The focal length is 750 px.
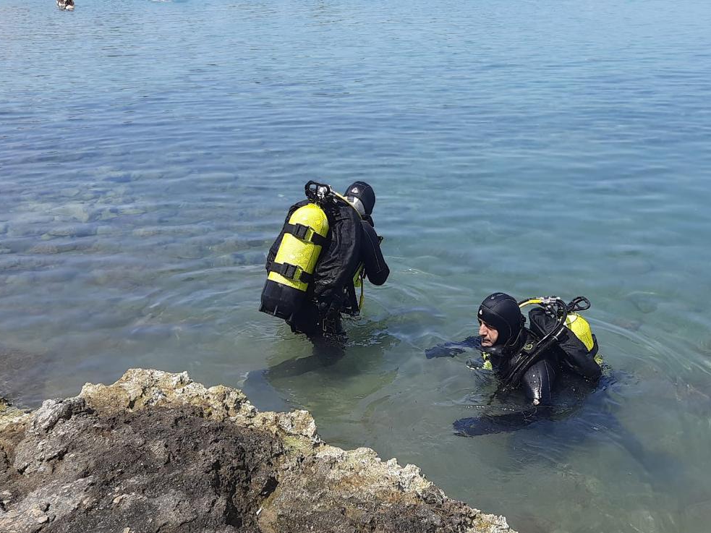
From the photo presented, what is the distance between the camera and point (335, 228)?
19.3ft

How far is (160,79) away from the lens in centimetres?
2201

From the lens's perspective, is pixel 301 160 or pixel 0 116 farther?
pixel 0 116

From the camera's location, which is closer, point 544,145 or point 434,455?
point 434,455

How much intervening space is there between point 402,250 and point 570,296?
2123 millimetres

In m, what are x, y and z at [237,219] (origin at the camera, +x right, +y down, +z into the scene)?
(-1.55, -0.62, 9.97)

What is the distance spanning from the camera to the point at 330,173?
12063 millimetres

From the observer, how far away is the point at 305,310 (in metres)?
6.06

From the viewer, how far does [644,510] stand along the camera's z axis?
186 inches

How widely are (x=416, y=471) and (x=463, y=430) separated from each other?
1744 mm

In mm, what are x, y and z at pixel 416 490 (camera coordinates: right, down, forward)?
(300, 1089, 3659)

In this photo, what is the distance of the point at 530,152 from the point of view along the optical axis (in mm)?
12911

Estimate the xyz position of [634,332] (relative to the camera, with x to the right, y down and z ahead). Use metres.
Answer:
(2.60, 0.61, 6.94)

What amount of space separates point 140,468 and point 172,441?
0.25m

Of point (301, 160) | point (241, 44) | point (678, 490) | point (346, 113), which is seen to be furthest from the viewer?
point (241, 44)

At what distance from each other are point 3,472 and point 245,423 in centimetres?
122

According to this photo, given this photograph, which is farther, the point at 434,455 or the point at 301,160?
the point at 301,160

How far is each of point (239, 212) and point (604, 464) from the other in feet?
21.0

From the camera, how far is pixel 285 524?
3460 millimetres

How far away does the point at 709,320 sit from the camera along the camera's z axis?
23.4 feet

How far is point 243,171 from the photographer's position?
1226cm

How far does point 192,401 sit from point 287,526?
4.08 ft

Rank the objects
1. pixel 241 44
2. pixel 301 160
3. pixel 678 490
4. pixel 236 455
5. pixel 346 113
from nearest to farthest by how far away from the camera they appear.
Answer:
1. pixel 236 455
2. pixel 678 490
3. pixel 301 160
4. pixel 346 113
5. pixel 241 44
